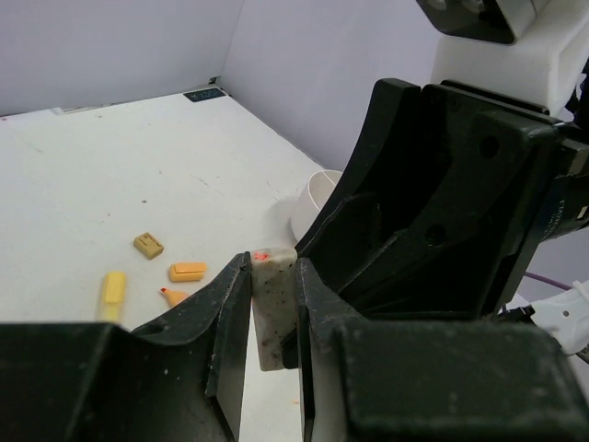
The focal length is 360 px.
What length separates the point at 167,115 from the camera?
2.279ft

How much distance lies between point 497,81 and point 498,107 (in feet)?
0.06

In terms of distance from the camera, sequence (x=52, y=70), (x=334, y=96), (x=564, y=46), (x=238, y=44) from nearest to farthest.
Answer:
(x=564, y=46)
(x=52, y=70)
(x=334, y=96)
(x=238, y=44)

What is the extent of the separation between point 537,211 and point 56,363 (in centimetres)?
14.4

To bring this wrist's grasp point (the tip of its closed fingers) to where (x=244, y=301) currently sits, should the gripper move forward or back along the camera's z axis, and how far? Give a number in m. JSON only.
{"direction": "back", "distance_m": 0.025}

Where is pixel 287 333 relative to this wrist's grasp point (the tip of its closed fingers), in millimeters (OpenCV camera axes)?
(5, 30, 4)

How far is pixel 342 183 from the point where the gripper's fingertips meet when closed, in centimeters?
5.2

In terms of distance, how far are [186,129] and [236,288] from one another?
64.0 centimetres

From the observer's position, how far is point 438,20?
14.6cm

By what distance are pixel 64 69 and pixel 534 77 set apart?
2.172 ft

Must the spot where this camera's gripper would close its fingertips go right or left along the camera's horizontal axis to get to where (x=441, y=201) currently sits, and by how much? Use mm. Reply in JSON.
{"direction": "right", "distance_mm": 60}

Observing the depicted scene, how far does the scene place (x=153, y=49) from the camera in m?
0.69

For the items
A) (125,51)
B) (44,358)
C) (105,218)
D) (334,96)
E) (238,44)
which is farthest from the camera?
(238,44)

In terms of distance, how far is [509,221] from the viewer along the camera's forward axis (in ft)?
0.40

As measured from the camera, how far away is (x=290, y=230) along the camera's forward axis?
24.17 inches

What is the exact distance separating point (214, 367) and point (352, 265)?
0.372 ft

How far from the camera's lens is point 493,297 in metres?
0.15

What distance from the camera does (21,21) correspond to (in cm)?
48.5

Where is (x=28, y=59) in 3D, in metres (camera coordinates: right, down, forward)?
(-0.377, -0.241, 0.522)

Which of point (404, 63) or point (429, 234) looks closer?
point (429, 234)

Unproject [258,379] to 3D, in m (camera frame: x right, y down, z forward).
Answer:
(-0.034, 0.179, 0.416)

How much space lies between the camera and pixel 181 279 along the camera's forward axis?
45.8 centimetres

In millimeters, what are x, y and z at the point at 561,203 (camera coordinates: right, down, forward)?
(112, -9, 146)

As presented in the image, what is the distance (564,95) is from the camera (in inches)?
5.10

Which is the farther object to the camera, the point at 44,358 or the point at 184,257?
the point at 184,257

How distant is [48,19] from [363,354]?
66.1 centimetres

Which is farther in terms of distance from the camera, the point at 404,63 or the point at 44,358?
the point at 404,63
